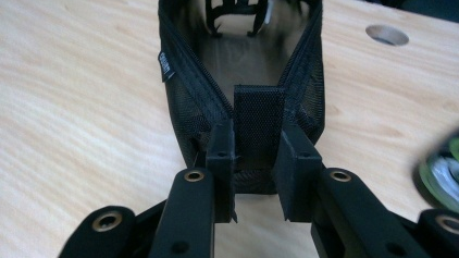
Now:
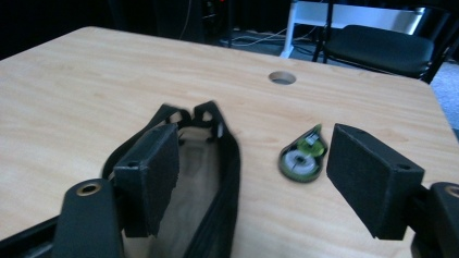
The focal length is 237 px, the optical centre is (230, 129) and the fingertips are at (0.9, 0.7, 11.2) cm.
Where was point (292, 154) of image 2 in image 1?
[449, 166]
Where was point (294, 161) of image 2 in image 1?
[455, 181]
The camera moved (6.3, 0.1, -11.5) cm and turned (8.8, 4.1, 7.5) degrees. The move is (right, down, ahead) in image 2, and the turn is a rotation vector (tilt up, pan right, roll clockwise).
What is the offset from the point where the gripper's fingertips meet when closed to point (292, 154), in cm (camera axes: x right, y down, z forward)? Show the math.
Match in image 1: (449, 166)
Lens distortion: small
With the camera's turn undone = (449, 166) rotated by (-8.8, -4.1, -7.5) degrees = (430, 174)
Parallax in x = 430 - 292 = 138 px
Pixels from centre = 430 - 230 = 200 px
Depth = (focal length · move right - pixels from centre · move ahead) / parallax = (237 · 6.3 - 200 · (-11.5)) / 138 = (1493.1 - (-2300)) / 138 = 3793.1 / 138 = 27.5 cm
Right of the camera = (x - centre x) · depth / focal length = (292 - 230) · 27.5 / 237 = 7.2 cm
Down from the camera = (y - centre y) · depth / focal length = (154 - 129) · 27.5 / 237 = 2.9 cm
Offset = (right, down, depth) - fingertips = (7.2, 2.9, 27.5) - (0.9, 0.7, 11.2) = (6.3, 2.2, 16.3) cm
Between the fingers? no
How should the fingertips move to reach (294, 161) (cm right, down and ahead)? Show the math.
Match in image 1: (455, 181)
Lens distortion: small
With the camera's turn undone = (455, 181) rotated by (-8.8, -4.1, -7.5) degrees = (439, 187)
Parallax in x = 439 - 294 = 145 px
Pixels from centre = 439 - 230 = 209 px
Depth = (focal length · move right - pixels from centre · move ahead) / parallax = (237 · 6.3 - 209 · (-11.5)) / 145 = (1493.1 - (-2403.5)) / 145 = 3896.6 / 145 = 26.9 cm
Right of the camera = (x - centre x) · depth / focal length = (294 - 230) · 26.9 / 237 = 7.3 cm
Down from the camera = (y - centre y) · depth / focal length = (161 - 129) · 26.9 / 237 = 3.6 cm
Offset = (right, down, depth) - fingertips = (7.3, 3.6, 26.9) - (0.9, 0.7, 11.2) = (6.4, 2.9, 15.7) cm
Between the fingers? no
